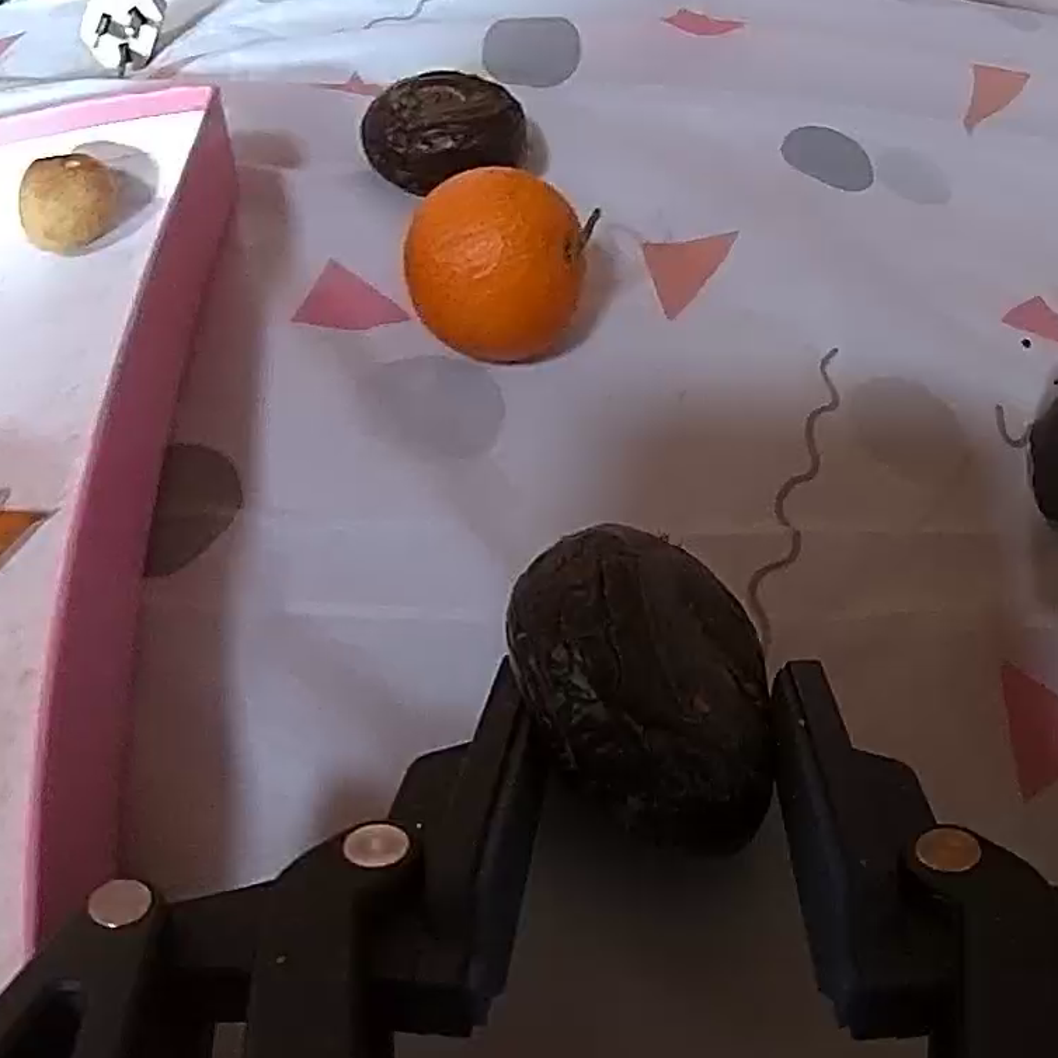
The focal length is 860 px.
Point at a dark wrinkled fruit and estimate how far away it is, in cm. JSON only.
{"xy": [636, 682], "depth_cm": 9.9}
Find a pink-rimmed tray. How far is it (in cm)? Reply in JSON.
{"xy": [132, 487], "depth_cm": 12.3}
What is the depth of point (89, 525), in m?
0.10
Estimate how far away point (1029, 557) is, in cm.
16.8
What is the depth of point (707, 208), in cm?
23.1
